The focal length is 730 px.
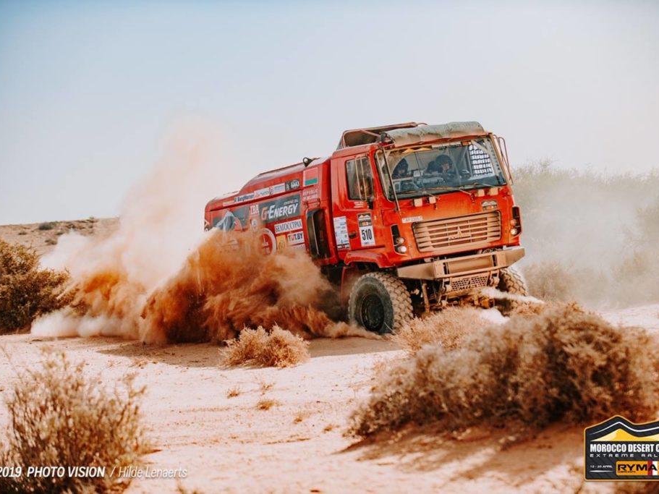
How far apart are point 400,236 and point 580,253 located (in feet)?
34.3

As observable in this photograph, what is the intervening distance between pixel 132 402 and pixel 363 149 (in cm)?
770

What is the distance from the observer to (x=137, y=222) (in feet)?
65.0

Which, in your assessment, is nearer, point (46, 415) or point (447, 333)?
point (46, 415)

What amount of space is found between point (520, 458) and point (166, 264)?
13141 mm

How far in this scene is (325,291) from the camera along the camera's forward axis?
14.0 m

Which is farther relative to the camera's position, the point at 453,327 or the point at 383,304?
the point at 383,304

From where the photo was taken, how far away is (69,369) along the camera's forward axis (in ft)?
36.4

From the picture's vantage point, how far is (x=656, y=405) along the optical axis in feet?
17.1

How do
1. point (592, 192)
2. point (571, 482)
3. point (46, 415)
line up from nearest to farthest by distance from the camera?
1. point (571, 482)
2. point (46, 415)
3. point (592, 192)

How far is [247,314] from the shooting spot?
14.0 m

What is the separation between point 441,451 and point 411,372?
105cm

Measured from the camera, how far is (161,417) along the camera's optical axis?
814 centimetres

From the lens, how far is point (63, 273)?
20932mm

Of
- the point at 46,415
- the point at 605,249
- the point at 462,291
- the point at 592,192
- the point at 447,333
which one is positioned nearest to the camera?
the point at 46,415

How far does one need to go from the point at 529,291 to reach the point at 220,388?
1030 cm

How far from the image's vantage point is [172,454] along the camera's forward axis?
648cm

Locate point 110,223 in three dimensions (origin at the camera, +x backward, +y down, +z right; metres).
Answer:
(-58.98, -1.86, -17.62)

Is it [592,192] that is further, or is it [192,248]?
[592,192]

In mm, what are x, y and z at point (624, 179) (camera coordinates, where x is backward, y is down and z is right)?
(-24296, -2260, 9913)

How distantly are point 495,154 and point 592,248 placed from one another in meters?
9.39

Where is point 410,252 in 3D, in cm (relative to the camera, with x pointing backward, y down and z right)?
(-1206, 8, 134)

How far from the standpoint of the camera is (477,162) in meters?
12.6
